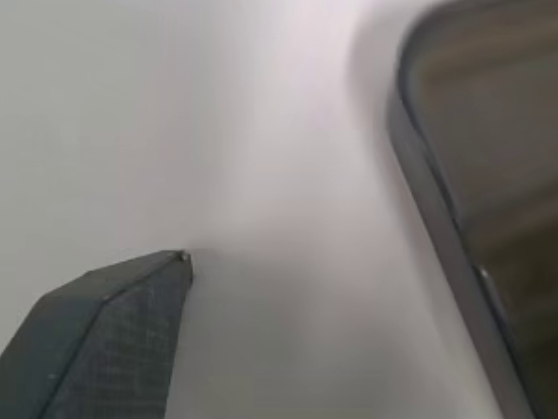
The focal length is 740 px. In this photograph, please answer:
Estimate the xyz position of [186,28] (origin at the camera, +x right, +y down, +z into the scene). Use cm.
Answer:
(-1.4, -2.8, 11.7)

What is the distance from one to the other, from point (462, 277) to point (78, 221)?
0.05 meters

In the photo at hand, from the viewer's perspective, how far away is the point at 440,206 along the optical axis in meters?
0.10

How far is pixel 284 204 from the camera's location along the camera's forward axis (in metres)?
0.11

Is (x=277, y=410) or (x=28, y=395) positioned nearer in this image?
(x=28, y=395)

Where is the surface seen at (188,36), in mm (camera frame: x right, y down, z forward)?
(-14, -27, 116)

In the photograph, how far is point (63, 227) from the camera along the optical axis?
105 mm

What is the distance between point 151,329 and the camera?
8.8 centimetres

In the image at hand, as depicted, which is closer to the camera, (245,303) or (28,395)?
(28,395)

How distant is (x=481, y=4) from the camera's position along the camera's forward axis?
0.11m

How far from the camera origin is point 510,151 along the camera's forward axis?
0.10 meters

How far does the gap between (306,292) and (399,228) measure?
1.7 centimetres

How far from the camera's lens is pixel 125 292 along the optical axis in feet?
0.26

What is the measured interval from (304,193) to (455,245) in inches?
0.91

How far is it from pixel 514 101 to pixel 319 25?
0.03 meters

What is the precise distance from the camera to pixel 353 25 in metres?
0.12

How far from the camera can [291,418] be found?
9.7 centimetres

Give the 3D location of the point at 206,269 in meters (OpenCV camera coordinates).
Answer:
(-0.010, 0.008, 0.104)

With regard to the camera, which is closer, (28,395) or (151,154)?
(28,395)
